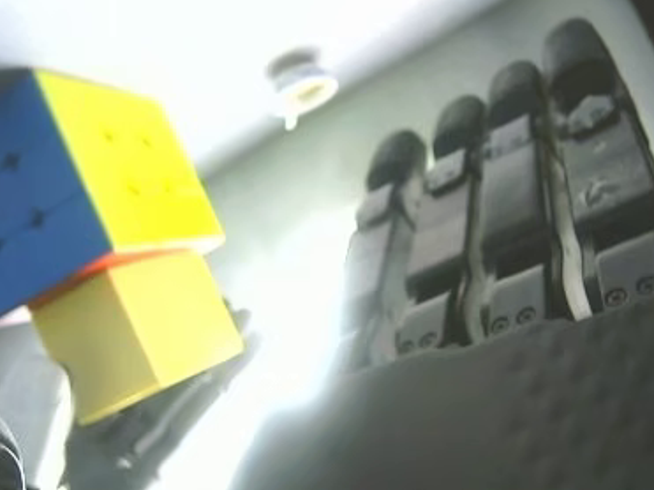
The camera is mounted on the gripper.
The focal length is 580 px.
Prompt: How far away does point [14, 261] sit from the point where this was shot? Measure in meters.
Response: roughly 0.278 meters

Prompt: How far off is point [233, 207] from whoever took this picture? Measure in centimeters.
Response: roughly 52.7 centimeters

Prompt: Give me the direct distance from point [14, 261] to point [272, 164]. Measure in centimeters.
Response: roughly 26.0 centimeters

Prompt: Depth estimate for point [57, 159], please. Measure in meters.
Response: roughly 0.268 meters

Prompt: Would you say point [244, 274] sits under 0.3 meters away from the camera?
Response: no

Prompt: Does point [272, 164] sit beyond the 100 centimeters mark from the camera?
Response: no

